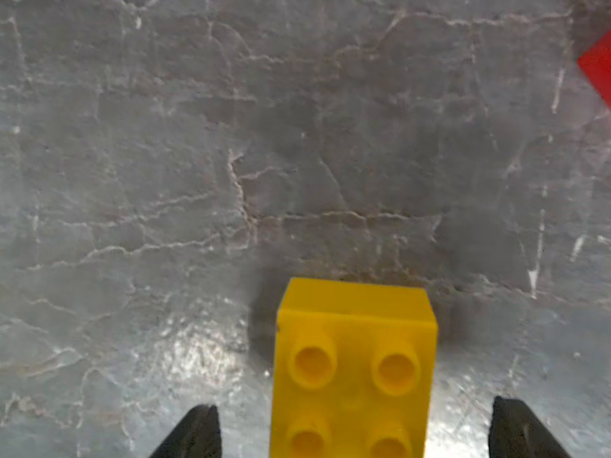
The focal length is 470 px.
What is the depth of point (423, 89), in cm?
10.5
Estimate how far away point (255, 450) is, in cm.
11.5
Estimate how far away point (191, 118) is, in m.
0.11
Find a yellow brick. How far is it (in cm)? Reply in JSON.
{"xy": [354, 356], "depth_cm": 9.1}
